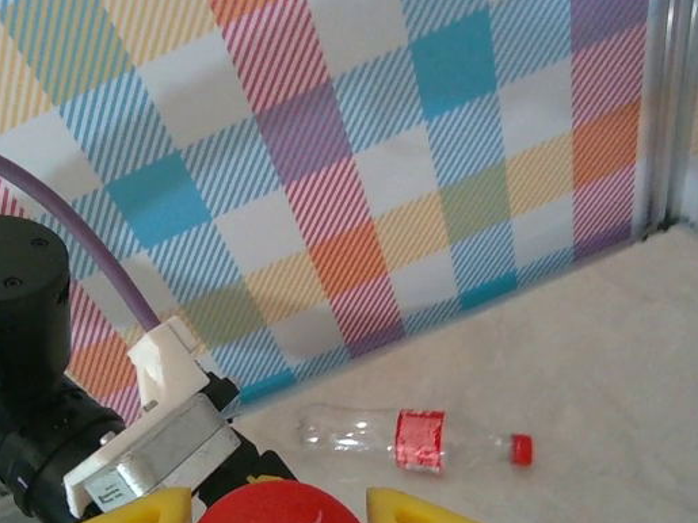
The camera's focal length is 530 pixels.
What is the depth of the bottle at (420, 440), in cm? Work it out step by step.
Physical size ≈ 23.8 cm
Opposite edges: (298, 434), (531, 447)
Size in pixels = sqrt((531 - 298)^2 + (447 - 434)^2) = 233 px
Depth = focal length * physical size / size in pixels = 530 * 23.8 / 233 = 54.1 cm
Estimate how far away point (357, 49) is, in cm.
53.3
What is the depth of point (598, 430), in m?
0.525
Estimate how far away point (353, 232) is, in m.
0.658
